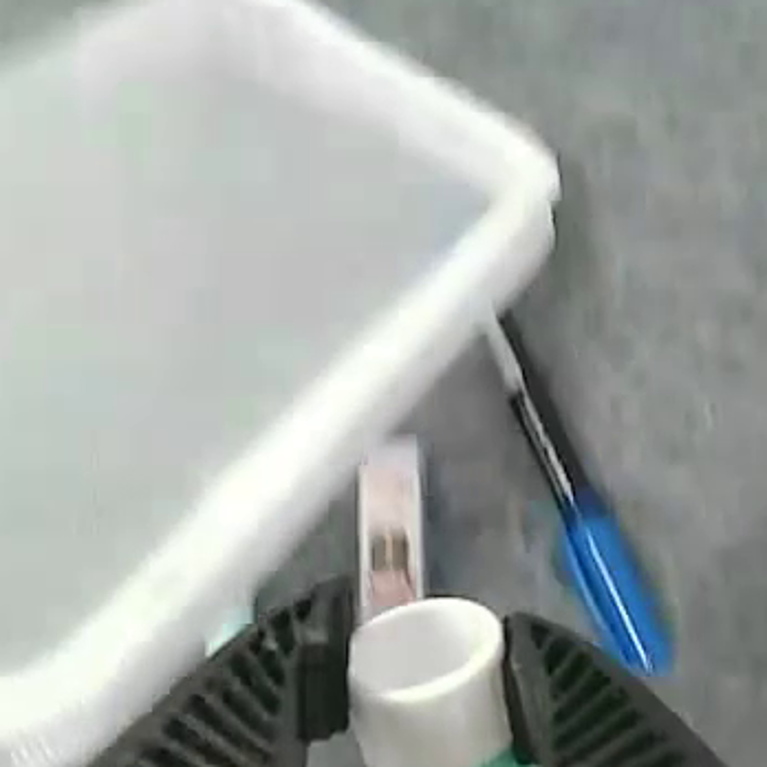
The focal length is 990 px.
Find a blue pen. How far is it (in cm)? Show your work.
Pixel: (585, 543)
Opposite edges: (487, 337), (654, 672)
Size in the image = √((654 - 487)² + (672 - 337)²) = 374 px
Actual size ≈ 10.2 cm
Depth = focal length × actual size / size in the image = 990 × 10.2 / 374 = 27.0 cm
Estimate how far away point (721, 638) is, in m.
0.260
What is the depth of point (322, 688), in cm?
11.6
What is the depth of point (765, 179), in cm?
29.6
